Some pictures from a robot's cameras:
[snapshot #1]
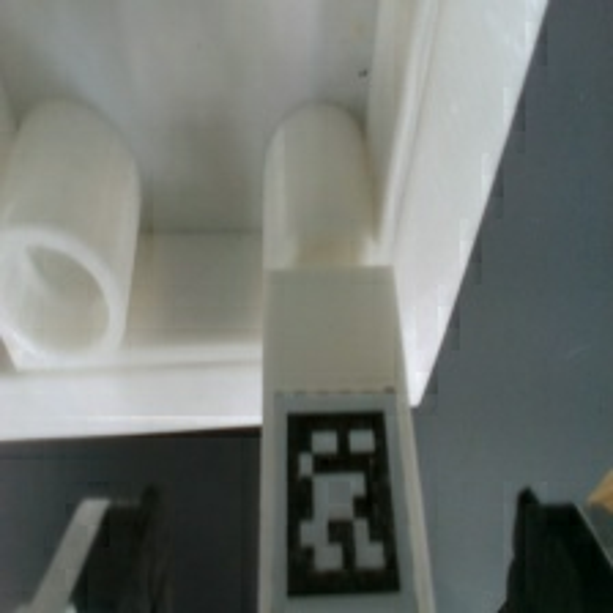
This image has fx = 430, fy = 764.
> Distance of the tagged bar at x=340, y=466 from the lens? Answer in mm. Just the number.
86
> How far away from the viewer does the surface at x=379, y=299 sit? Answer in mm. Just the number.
100
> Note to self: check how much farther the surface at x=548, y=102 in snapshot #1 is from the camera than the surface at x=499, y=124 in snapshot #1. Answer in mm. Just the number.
38
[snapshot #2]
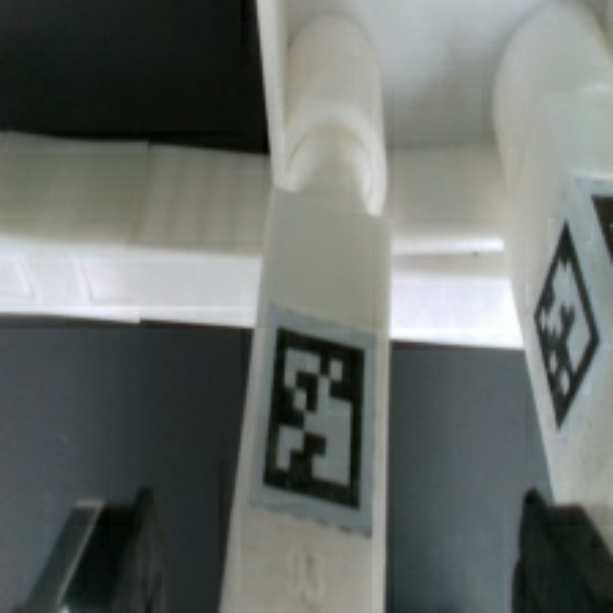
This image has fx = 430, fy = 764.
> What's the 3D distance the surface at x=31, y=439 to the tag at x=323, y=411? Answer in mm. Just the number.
216
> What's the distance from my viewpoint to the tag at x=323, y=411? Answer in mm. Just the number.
94
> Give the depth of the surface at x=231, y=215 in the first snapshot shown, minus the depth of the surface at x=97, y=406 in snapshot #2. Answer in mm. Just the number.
-88
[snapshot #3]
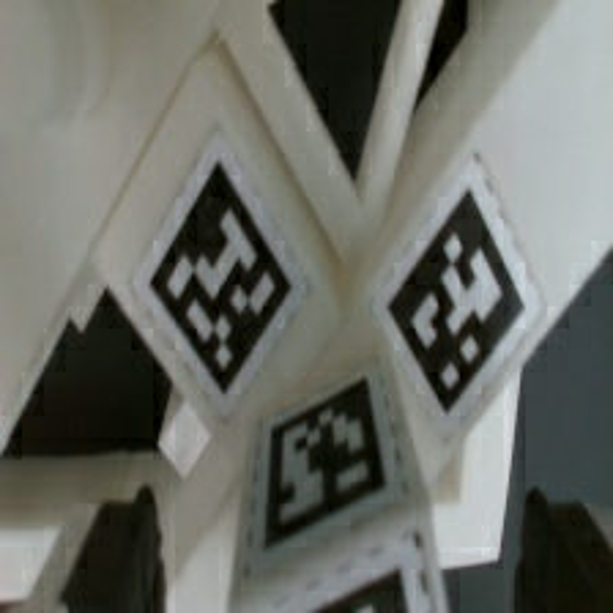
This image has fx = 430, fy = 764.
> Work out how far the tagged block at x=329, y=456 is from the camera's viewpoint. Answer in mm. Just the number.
76
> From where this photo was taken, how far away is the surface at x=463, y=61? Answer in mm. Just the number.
92
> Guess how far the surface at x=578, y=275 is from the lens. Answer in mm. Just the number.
86
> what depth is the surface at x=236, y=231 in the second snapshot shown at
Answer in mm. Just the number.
142
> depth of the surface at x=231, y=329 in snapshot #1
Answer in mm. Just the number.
127
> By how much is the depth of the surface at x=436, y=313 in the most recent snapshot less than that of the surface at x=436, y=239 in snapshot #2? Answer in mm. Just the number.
49
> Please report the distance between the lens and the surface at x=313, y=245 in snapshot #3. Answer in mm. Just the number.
87
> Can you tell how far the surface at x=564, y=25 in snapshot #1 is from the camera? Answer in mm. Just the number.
119
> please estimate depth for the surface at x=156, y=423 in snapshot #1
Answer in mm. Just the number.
136
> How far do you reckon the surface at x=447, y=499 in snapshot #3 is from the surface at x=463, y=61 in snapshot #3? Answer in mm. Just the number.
125
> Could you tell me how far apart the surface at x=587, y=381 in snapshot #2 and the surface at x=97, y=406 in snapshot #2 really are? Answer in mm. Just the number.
216
